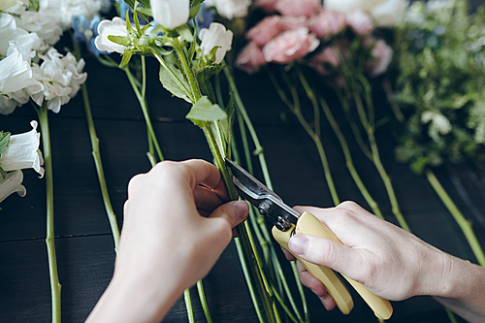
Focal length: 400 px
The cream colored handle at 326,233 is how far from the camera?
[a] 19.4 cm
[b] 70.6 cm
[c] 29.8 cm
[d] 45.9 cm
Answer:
c
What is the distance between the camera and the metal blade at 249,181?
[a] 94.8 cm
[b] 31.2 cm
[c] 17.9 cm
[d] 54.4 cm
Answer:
b
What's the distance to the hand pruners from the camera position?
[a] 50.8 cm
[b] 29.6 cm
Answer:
b
